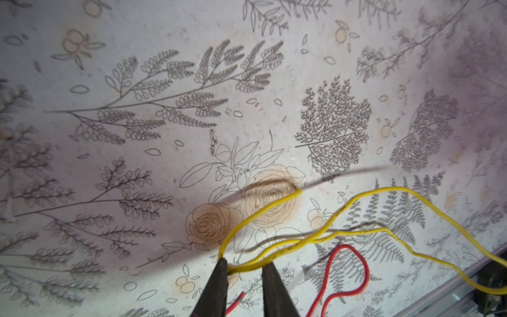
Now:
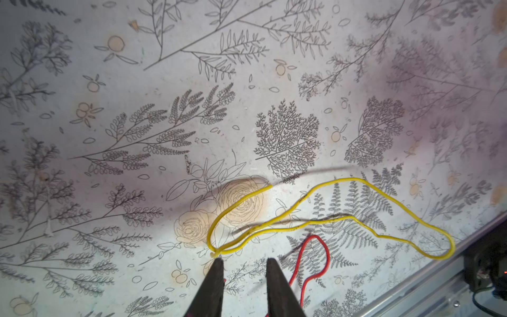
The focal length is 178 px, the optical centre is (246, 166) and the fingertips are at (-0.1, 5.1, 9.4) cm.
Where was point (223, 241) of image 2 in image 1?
[244, 245]
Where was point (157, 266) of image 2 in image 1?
[159, 270]
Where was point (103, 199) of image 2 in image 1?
[94, 177]
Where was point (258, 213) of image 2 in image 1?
[288, 214]
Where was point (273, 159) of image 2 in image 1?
[315, 149]
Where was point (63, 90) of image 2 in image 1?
[45, 4]
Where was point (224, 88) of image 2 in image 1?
[271, 47]
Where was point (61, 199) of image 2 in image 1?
[31, 170]
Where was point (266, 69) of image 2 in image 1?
[325, 32]
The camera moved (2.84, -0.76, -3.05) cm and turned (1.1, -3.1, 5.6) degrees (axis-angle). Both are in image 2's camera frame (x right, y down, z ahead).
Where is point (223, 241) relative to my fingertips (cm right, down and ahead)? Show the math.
Match in image 1: (244, 245)
Lens distortion: small
With the camera's turn undone = (244, 245) rotated by (-1.1, 3.1, -5.6) degrees = (262, 249)
Parallax in x = 262 - 223 = 39 px
Pixels from centre = 262 - 246 = 16 px
Depth = (focal length × move right - pixels from centre × move ahead) / parallax = (178 × 2.84 - 16 × (-3.05)) / 39 = (505.52 - (-48.8)) / 39 = 554.32 / 39 = 14.2 cm
Right of the camera ≈ -1.8 cm
Down from the camera ≈ 5.6 cm
Offset = (right, down, depth) - fingertips = (-1.8, 5.6, 14.2) - (-0.1, 5.1, 9.4) = (-1.7, 0.5, 4.8) cm
Between the fingers? no
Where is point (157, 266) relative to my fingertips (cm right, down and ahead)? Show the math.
Match in image 1: (159, 270)
Lens distortion: small
With the camera's turn undone = (159, 270) rotated by (-1.1, 3.1, -5.6) degrees = (180, 280)
Parallax in x = 180 - 157 = 23 px
Pixels from centre = 180 - 246 = -66 px
Depth = (focal length × move right - pixels from centre × move ahead) / parallax = (178 × 2.84 - (-66) × (-3.05)) / 23 = (505.52 - 201.3) / 23 = 304.22 / 23 = 13.2 cm
Right of the camera ≈ -6.6 cm
Down from the camera ≈ 6.9 cm
Offset = (right, down, depth) - fingertips = (-6.6, 6.9, 13.2) - (-0.1, 5.1, 9.4) = (-6.5, 1.8, 3.8) cm
Between the fingers? no
